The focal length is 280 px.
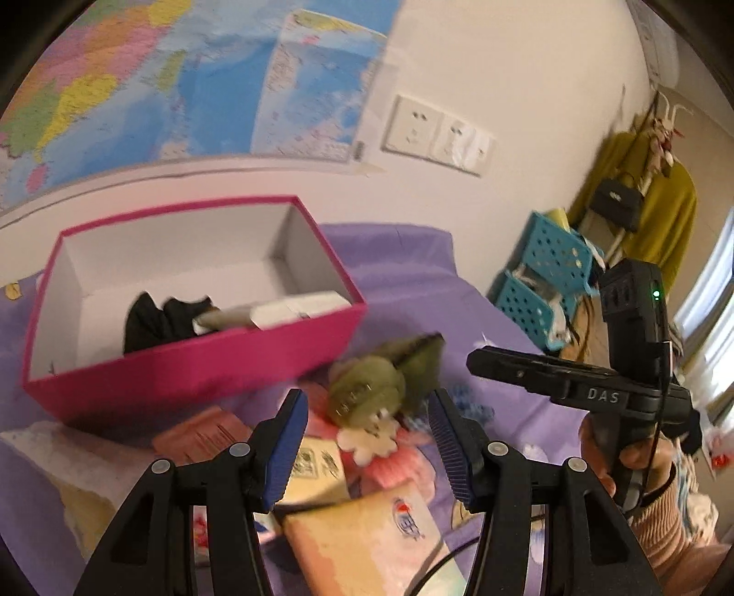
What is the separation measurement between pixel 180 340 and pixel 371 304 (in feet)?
0.795

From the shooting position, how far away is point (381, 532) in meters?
0.135

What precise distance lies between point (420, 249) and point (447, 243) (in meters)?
0.078

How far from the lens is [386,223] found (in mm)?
449

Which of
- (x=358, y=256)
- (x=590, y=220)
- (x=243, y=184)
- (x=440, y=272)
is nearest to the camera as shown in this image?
(x=243, y=184)

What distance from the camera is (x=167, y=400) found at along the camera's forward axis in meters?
0.176

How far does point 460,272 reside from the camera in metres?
0.693

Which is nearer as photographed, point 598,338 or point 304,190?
point 304,190

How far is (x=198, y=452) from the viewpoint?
6.51 inches

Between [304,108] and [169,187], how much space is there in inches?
6.92

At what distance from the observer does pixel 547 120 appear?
0.431 metres

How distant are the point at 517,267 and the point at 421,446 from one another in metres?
0.769

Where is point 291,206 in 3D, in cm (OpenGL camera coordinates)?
(-8.9, 13.3, -30.0)

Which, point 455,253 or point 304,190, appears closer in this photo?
point 304,190

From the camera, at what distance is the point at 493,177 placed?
493 mm

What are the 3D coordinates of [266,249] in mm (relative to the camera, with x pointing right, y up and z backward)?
(-128, 91, -333)

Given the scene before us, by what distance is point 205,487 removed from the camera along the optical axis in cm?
6.0

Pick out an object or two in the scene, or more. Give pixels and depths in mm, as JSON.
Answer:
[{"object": "pink box", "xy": [191, 367], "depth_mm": 164}, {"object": "yellow pack", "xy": [316, 467], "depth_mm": 177}, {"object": "orange pouch", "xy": [205, 433], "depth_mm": 180}, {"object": "black cloth", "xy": [155, 316], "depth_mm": 200}, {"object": "white pack", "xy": [298, 309], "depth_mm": 185}]
